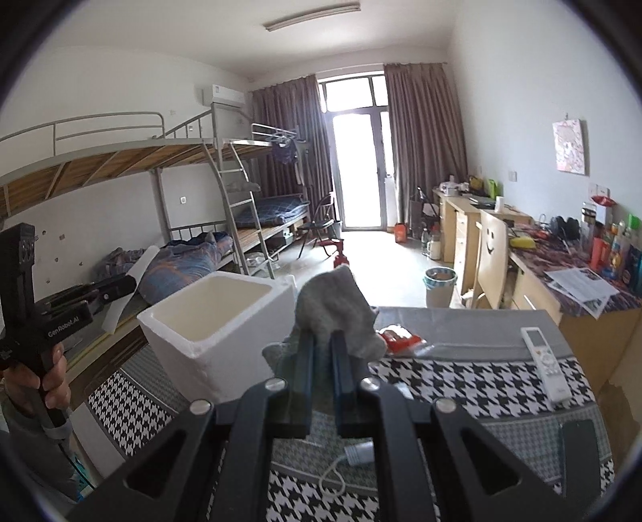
- What's the z-distance of the surface at (358, 124) from the camera?
- 3.38 meters.
- Depth estimate for the surface at (244, 367), please.
- 0.26 meters.
- Which is further into the scene, the surface at (418, 90) or the surface at (502, 406)?
- The surface at (418, 90).
- Now find how far the surface at (211, 166) is from the surface at (209, 201).
- 1.50 meters.
- Is the distance from the camera to the surface at (209, 201) smaller than the distance from the camera to the surface at (275, 396)?
- No.
- i need the depth for the surface at (211, 166)
- 1.70 meters.
- What's the 3D distance the surface at (502, 406) to the surface at (358, 124)?
- 4.06 meters.
- What's the as-the-crow-flies distance from the surface at (418, 90) to the surface at (275, 396)?
- 4.07 meters.
